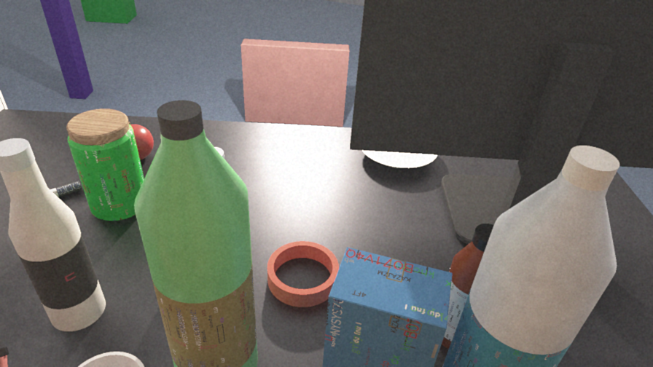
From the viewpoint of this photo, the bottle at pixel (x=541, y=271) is 32.3 cm away.
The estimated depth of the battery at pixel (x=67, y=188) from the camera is 71.9 cm.
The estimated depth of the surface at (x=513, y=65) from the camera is 59.9 cm.
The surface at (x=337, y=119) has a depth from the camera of 227.0 cm.
